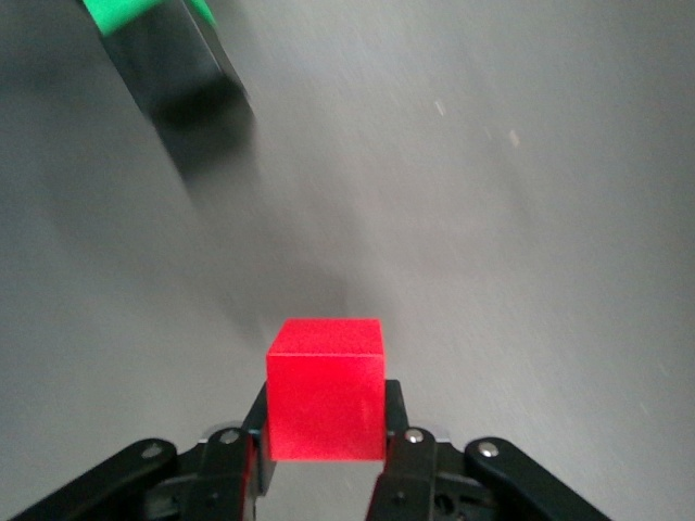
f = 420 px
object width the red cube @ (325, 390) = 3.6 cm
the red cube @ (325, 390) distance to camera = 12.5 cm
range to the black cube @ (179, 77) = 14.2 cm
